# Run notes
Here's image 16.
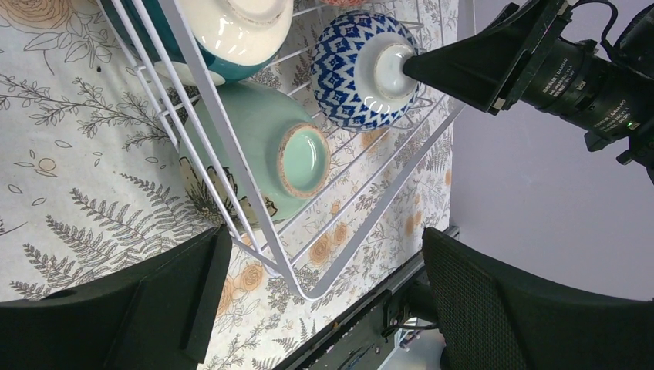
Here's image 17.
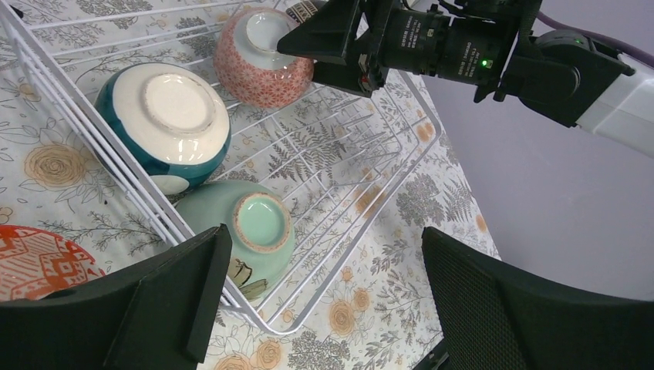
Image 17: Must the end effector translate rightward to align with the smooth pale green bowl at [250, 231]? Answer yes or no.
no
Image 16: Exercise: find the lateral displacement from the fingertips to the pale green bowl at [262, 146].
left 0.040 m
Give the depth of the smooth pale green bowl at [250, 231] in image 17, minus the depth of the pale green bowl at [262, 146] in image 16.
0.056 m
